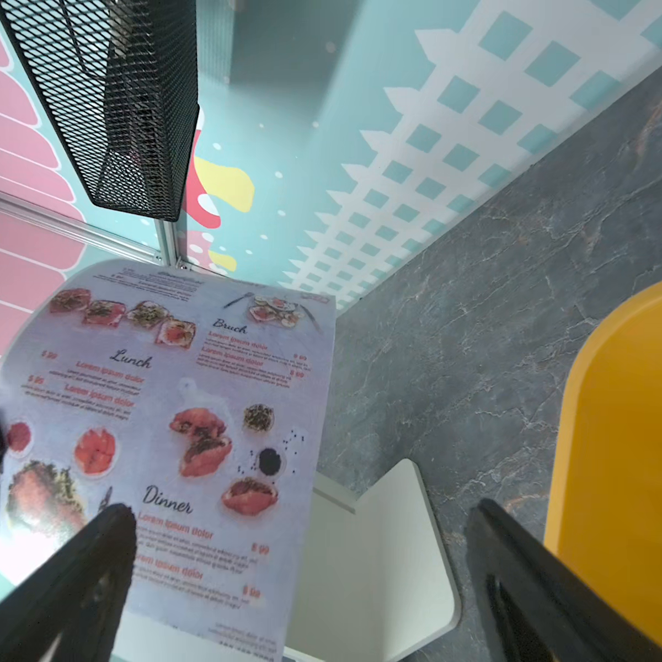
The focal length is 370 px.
the menu offset left or right of the jaws: left by 1.9 inches
approach-axis distance from the gripper tips to the menu: 1.6 inches
